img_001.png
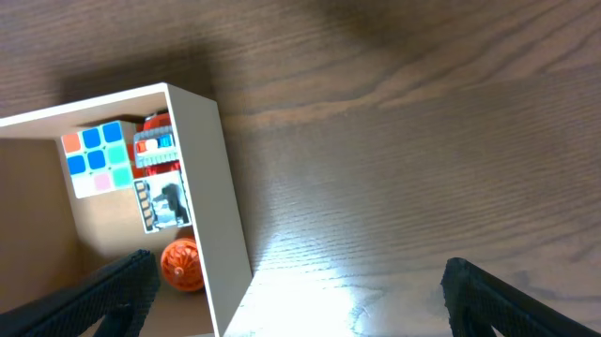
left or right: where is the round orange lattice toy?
left

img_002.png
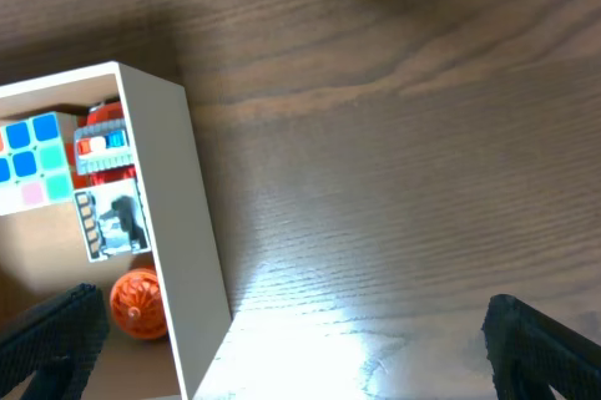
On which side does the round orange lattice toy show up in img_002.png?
left

